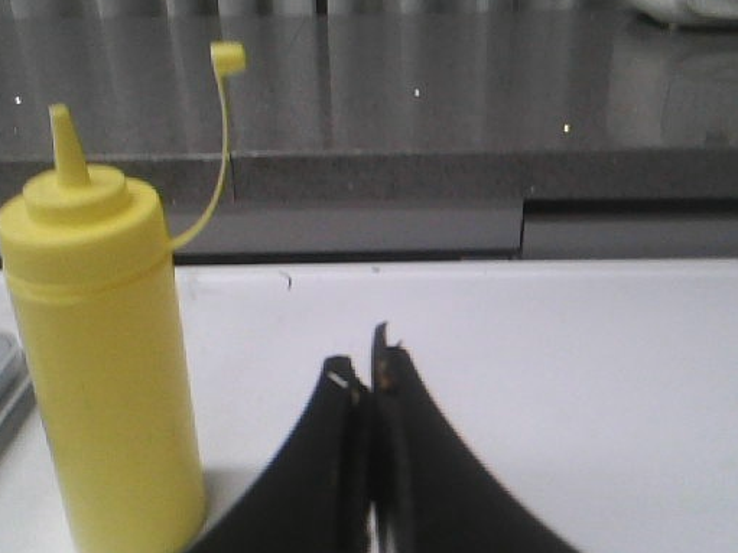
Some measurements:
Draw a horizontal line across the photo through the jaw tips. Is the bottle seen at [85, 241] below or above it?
Above
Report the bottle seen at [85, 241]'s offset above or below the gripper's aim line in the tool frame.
0.03 meters down
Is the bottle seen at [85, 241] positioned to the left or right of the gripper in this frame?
Left
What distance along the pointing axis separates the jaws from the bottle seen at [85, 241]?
0.14 meters
